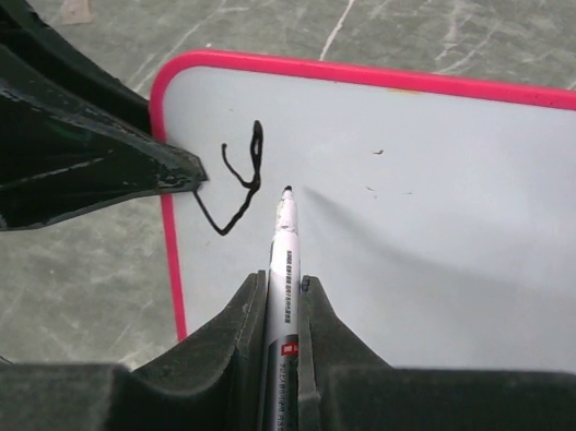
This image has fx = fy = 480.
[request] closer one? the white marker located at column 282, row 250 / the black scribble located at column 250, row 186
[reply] white marker
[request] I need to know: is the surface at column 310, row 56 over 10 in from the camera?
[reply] Yes
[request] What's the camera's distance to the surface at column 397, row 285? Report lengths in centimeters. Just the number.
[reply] 21.8
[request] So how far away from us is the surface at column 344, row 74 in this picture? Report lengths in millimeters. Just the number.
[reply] 179
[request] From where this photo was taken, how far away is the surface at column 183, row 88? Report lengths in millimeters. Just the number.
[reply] 197
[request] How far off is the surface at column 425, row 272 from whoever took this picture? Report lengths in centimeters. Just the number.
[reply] 21.1
